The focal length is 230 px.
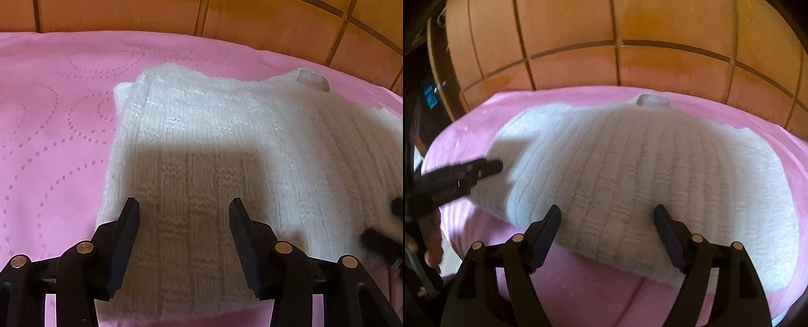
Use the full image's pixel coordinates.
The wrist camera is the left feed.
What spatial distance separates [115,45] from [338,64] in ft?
2.086

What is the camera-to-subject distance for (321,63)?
571 millimetres

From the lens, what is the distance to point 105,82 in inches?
10.90

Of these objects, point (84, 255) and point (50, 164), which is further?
point (50, 164)

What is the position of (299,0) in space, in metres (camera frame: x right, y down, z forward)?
(0.248, -0.388, 0.419)

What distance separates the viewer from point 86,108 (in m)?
0.235

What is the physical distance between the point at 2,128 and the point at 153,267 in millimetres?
233

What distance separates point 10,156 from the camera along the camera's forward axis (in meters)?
0.170

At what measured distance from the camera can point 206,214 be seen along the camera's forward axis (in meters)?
0.130

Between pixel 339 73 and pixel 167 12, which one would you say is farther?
pixel 339 73

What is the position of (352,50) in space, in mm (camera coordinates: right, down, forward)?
(480, -337, 534)

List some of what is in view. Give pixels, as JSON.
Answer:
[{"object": "small white knitted sweater", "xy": [241, 140]}]

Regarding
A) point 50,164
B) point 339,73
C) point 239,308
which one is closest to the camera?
point 239,308

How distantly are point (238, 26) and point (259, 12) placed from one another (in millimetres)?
63

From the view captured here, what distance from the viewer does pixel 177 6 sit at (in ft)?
1.366

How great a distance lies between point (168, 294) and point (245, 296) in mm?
43

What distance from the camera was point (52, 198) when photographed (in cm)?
15.8

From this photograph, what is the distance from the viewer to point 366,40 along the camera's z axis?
1.655ft
